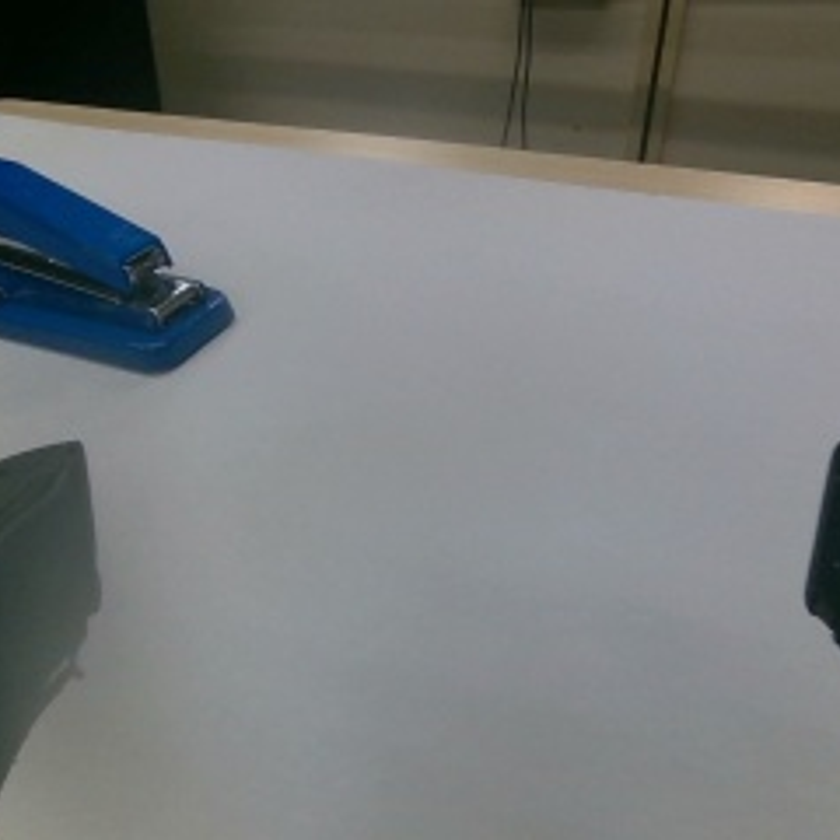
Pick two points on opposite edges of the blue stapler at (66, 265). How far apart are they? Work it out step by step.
Actual size ~ 5.5 cm
Edges: (47, 343), (83, 201)
Size in pixels = sqrt((83 - 47)**2 + (343 - 201)**2) = 146 px
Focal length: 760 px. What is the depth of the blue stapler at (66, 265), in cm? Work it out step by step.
Distance from the camera = focal length * actual size / size in pixels = 760 * 5.5 / 146 = 28.6 cm
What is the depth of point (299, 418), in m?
0.251
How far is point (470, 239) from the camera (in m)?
0.350
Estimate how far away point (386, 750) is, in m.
0.159
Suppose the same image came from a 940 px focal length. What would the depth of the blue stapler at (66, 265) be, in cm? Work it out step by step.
Distance from the camera = focal length * actual size / size in pixels = 940 * 5.5 / 146 = 35.4 cm
